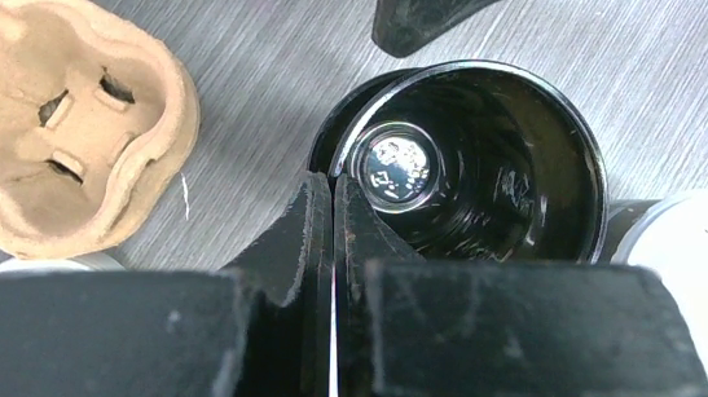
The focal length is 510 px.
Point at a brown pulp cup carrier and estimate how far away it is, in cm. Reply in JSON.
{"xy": [64, 114], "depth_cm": 25.0}
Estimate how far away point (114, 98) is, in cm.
25.0
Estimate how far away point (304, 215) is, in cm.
10.9
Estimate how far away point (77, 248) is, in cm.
20.1
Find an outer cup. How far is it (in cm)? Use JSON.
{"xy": [473, 157], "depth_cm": 21.2}
